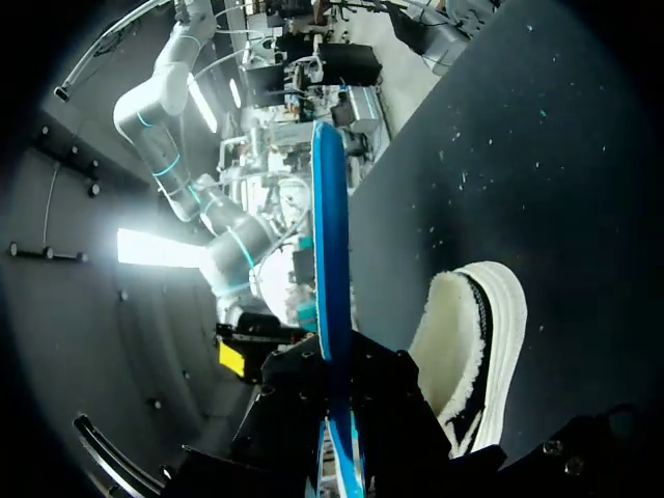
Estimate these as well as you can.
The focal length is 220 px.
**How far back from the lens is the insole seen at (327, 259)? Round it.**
roughly 0.07 m

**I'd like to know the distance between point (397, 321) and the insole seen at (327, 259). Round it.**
roughly 0.33 m

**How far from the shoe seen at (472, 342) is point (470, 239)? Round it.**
roughly 0.10 m

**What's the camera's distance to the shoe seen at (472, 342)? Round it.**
roughly 0.11 m

